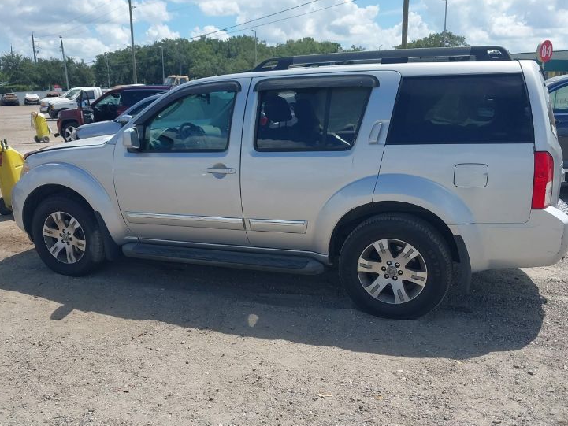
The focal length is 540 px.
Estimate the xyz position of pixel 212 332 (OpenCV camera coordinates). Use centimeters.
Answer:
(-55, 93, 418)

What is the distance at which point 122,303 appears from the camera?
4790 millimetres

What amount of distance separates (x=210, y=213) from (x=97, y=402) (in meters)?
1.94

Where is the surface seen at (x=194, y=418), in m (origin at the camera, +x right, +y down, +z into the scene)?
(-0.51, 1.18, 3.10)

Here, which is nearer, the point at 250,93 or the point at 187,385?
the point at 187,385

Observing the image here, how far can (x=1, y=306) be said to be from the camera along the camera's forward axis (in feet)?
15.6

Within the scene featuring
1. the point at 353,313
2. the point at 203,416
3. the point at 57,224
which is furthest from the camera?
the point at 57,224

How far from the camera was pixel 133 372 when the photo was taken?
360cm

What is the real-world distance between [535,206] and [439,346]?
1227 millimetres

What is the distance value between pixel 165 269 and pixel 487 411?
353 centimetres

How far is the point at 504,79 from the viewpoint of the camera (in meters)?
4.00

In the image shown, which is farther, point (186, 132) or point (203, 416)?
point (186, 132)

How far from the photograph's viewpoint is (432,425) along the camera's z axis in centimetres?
298

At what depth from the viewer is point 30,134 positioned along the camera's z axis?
2439 centimetres

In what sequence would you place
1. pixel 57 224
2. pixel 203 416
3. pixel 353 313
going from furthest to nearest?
1. pixel 57 224
2. pixel 353 313
3. pixel 203 416

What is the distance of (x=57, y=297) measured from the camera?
16.2ft

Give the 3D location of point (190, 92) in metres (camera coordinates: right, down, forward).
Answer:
(-0.85, -1.09, 4.91)

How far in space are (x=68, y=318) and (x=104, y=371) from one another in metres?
1.06

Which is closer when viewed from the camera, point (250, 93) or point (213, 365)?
point (213, 365)

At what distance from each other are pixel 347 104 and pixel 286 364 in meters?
2.07

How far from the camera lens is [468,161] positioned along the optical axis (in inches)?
156

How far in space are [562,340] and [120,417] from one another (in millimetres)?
3103

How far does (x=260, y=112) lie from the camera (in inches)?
181
